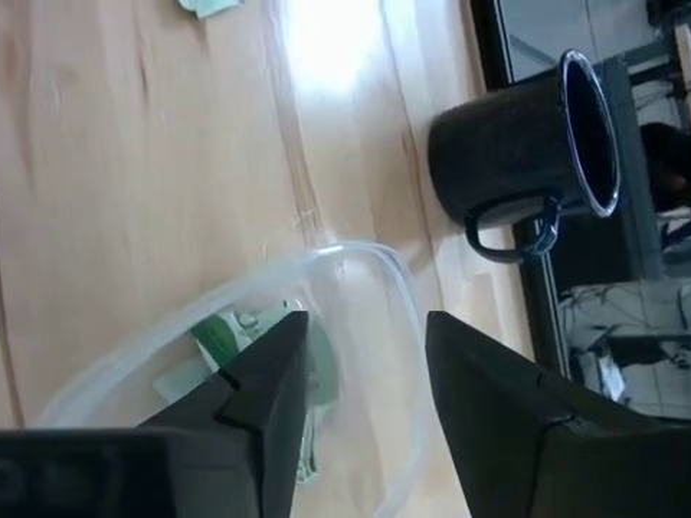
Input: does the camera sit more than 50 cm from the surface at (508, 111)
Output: no
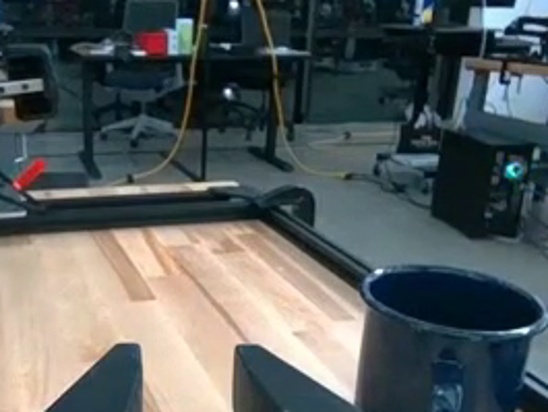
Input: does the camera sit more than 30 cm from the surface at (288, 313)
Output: yes
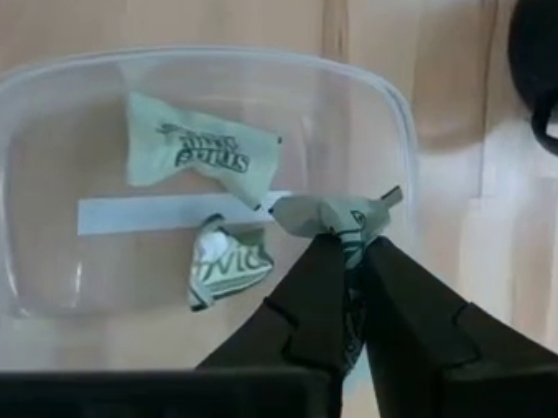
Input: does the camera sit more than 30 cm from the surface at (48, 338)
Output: no
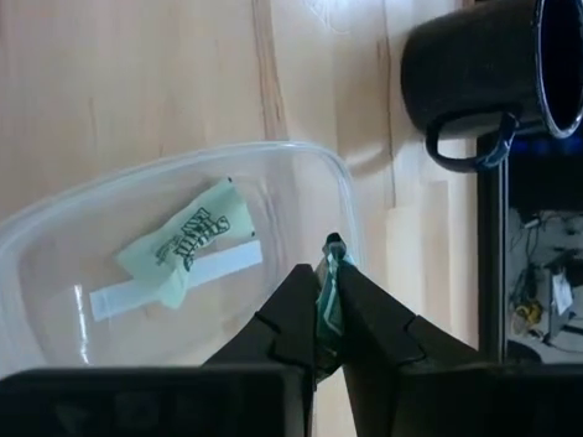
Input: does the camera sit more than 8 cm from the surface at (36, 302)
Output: yes
